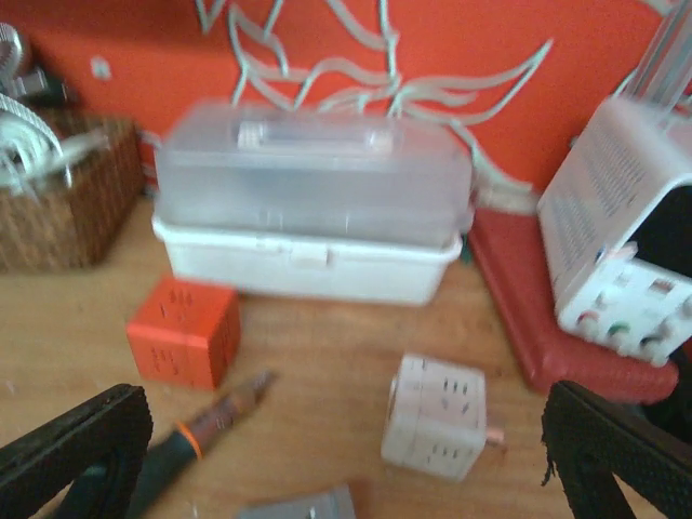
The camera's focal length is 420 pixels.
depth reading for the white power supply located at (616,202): 30.9 cm
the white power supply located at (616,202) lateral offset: Right 19.9 cm
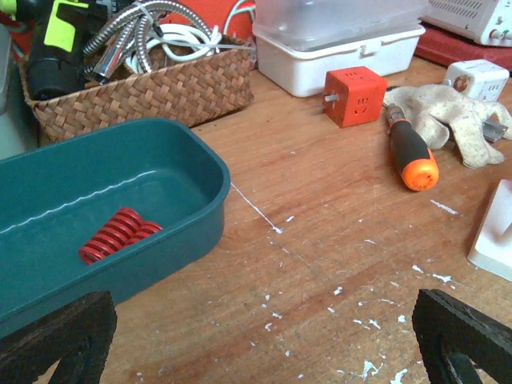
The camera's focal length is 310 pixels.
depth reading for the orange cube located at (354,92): 39.2 cm
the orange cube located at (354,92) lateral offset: Right 11.3 cm
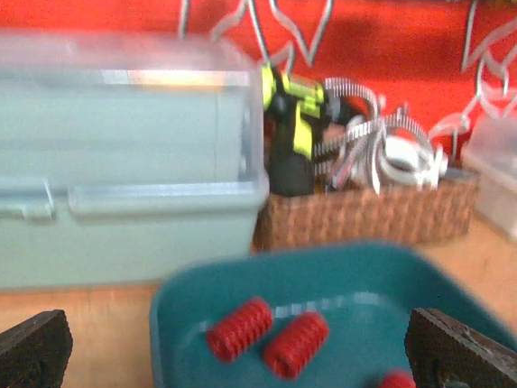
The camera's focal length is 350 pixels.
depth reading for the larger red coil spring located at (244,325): 28.3 cm
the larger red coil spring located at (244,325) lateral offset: Right 0.6 cm
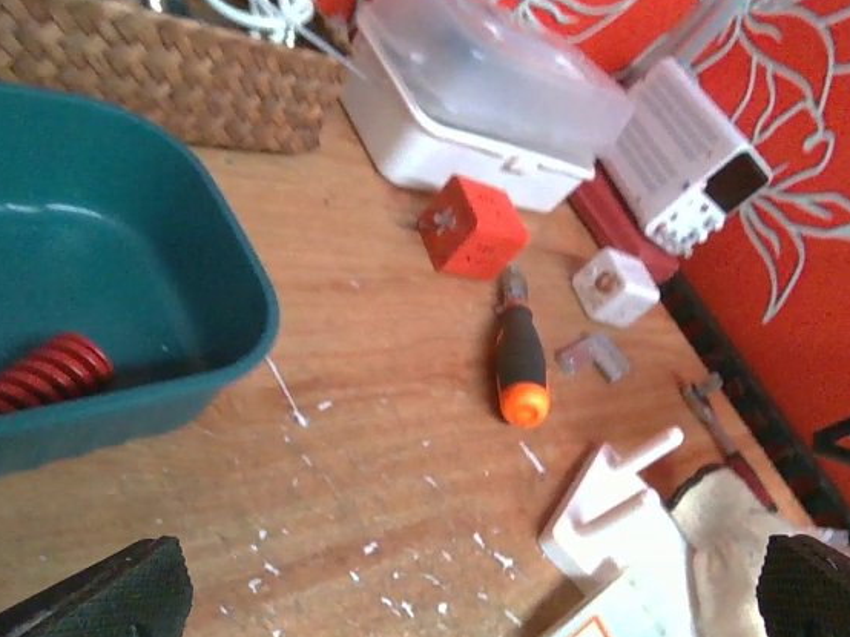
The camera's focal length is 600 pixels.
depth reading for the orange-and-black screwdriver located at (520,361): 42.7 cm
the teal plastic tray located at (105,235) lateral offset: Left 19.5 cm
